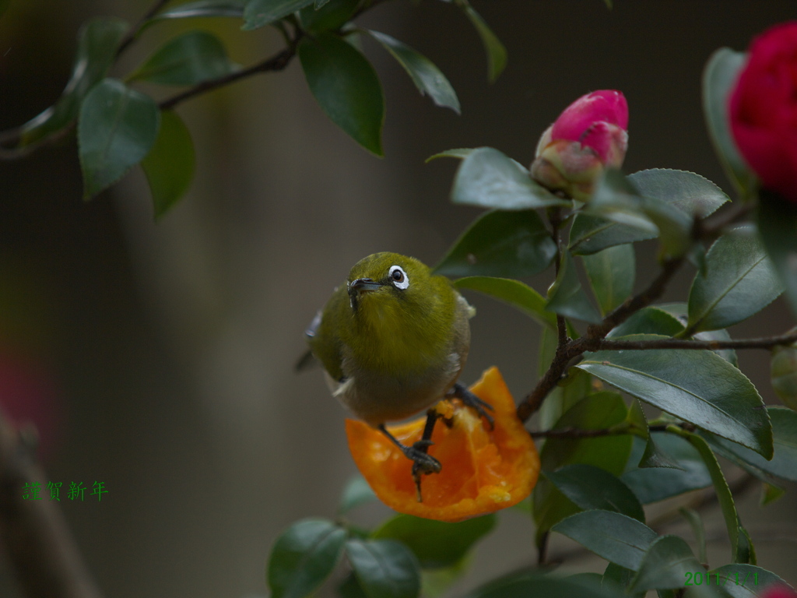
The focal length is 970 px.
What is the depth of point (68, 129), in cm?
37.2
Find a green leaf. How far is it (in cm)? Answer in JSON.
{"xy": [689, 390], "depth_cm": 28.8}
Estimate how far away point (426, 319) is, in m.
0.406
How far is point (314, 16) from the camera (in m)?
0.331
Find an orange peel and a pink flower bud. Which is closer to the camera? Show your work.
Orange peel: at (459, 455), depth ≈ 35.8 cm
Pink flower bud: at (583, 143), depth ≈ 26.7 cm
Comparison: 26.7 < 35.8
Answer: pink flower bud
